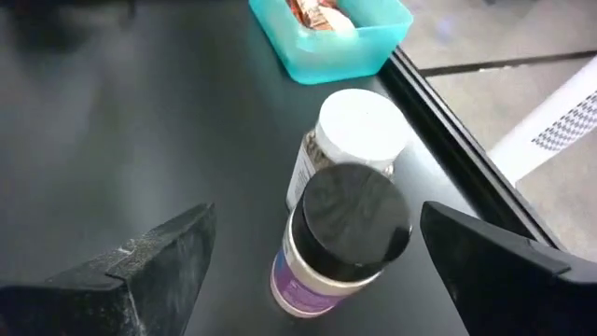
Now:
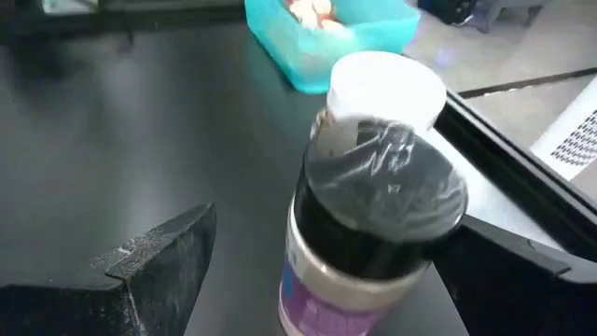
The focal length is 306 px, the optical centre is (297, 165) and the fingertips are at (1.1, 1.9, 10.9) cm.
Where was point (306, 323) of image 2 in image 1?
[289, 293]
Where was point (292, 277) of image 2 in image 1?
[283, 261]
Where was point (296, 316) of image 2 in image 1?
[281, 288]
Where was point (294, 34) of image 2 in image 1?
[294, 30]
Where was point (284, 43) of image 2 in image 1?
[285, 34]
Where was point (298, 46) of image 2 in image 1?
[298, 42]
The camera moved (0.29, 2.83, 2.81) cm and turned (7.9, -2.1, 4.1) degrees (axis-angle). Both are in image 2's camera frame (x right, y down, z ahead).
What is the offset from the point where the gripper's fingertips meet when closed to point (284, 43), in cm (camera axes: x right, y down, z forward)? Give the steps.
Match in image 1: (285, 34)
Lens distortion: small
Without the rotation = (285, 34) rotated by (-7.9, 2.1, -4.1) degrees = (289, 82)
Parallax in y = 82 − 43 = 39 px
Pixels from centre = 82 − 165 = -83 px
Depth = (focal length × move down − pixels from centre × move ahead) / parallax = (306 × 2.83 − (-83) × 2.81) / 39 = (865.98 − (-233.23)) / 39 = 1099.21 / 39 = 28.2 cm
Right of the camera = (x − centre x) × depth / focal length = (284 − 297) × 28.2 / 306 = -1.2 cm
Down from the camera = (y − centre y) × depth / focal length = (43 − 165) × 28.2 / 306 = -11.2 cm
From the fingertips = (right, down, depth) − fingertips = (-1.2, -11.2, 28.2) − (1.1, 1.9, 10.9) = (-2.3, -13.1, 17.3) cm
Would the fingertips close on that exact spot? no
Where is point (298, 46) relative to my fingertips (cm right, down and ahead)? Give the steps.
Match in image 1: (298, 42)
Lens distortion: small
Without the rotation = (298, 42) rotated by (-7.9, 2.1, -4.1) degrees = (302, 88)
Parallax in y = 88 − 46 = 42 px
Pixels from centre = 88 − 165 = -77 px
Depth = (focal length × move down − pixels from centre × move ahead) / parallax = (306 × 2.83 − (-77) × 2.81) / 42 = (865.98 − (-216.37)) / 42 = 1082.35 / 42 = 25.8 cm
Right of the camera = (x − centre x) × depth / focal length = (298 − 297) × 25.8 / 306 = 0.1 cm
Down from the camera = (y − centre y) × depth / focal length = (46 − 165) × 25.8 / 306 = -10.0 cm
From the fingertips = (right, down, depth) − fingertips = (0.1, -10.0, 25.8) − (1.1, 1.9, 10.9) = (-1.0, -11.9, 14.9) cm
Would the fingertips close on that exact spot? no
